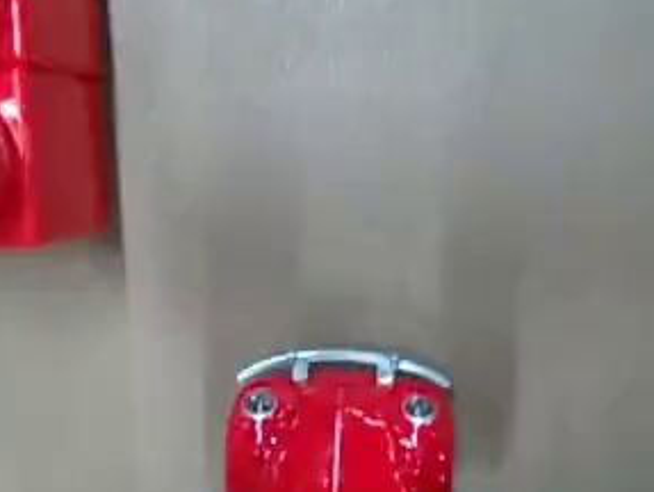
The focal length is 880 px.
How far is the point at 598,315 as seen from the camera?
0.18 meters

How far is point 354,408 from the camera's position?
146 millimetres

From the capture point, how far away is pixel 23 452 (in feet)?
0.64

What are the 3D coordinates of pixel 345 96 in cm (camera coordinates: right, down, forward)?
(0.4, -3.1, 18.2)

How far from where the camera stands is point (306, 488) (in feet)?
0.47

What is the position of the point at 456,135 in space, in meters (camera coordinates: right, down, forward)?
(0.027, -0.023, 0.181)

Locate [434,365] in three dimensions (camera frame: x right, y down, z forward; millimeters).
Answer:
(23, 25, 186)

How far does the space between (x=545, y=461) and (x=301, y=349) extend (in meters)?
0.06

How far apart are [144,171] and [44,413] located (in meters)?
0.06

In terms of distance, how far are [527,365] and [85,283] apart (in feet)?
0.31

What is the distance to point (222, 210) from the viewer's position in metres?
0.19

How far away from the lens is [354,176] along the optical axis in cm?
18.4

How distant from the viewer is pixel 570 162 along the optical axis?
0.588 ft

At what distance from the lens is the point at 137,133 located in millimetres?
187

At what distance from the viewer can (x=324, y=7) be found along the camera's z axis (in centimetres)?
18.1

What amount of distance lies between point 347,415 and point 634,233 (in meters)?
0.08

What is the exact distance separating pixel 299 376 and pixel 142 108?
0.07 meters

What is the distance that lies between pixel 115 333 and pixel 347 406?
0.07m
